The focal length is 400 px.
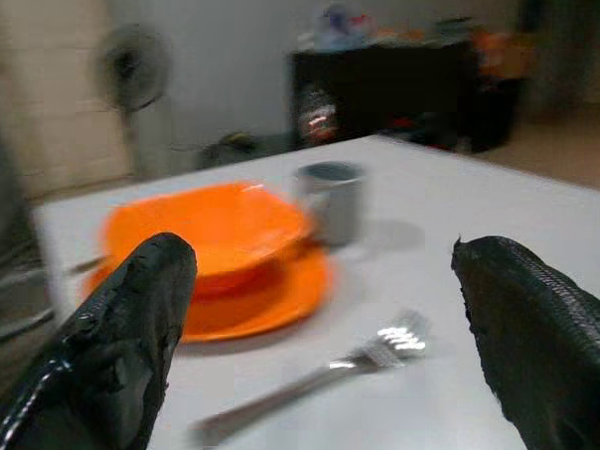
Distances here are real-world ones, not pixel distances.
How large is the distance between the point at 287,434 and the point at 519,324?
0.24 metres

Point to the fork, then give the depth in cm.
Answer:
(318, 376), 31.6 cm

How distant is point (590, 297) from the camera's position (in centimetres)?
6.9

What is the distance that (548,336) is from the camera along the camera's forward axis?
67 millimetres

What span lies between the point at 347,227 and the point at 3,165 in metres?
0.69

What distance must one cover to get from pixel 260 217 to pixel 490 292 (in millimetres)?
381

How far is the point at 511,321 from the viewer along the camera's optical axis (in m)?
0.08

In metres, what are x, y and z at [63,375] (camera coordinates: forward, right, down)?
(0.055, -0.032, 0.021)

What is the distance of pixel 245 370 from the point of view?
32.7 cm

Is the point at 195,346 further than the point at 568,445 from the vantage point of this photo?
Yes

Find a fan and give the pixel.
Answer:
(132,68)

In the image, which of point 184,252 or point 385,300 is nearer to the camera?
point 184,252

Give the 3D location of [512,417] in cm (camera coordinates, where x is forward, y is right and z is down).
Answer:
(8.0, 4.2, 3.8)

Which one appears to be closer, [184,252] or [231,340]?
[184,252]

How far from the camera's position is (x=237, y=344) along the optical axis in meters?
0.35

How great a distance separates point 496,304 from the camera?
0.270 ft

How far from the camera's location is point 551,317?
67mm

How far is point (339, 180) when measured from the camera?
19.75 inches

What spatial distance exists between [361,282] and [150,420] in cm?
36.9
